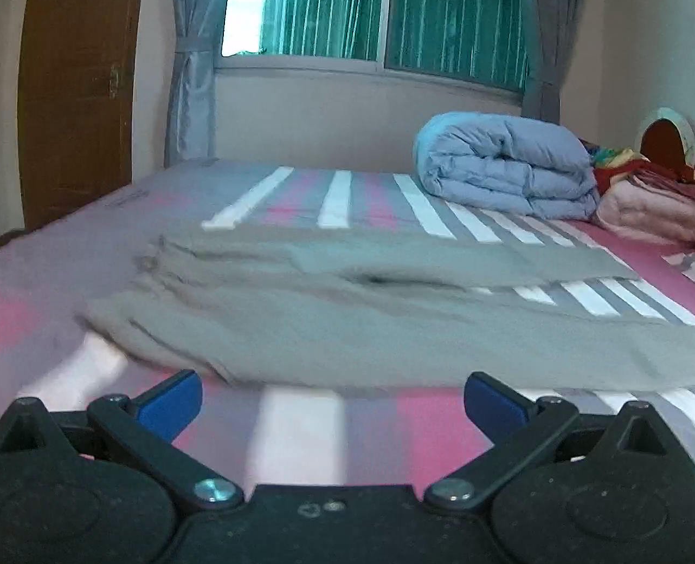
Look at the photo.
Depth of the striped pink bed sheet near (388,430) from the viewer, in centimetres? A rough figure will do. around 28 centimetres
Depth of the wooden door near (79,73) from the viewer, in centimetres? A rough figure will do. around 156 centimetres
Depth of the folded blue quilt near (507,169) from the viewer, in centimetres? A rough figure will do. around 104 centimetres
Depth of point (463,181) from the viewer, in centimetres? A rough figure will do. around 105 centimetres
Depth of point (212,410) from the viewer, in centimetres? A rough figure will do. around 28 centimetres
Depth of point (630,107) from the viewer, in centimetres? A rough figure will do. around 151 centimetres
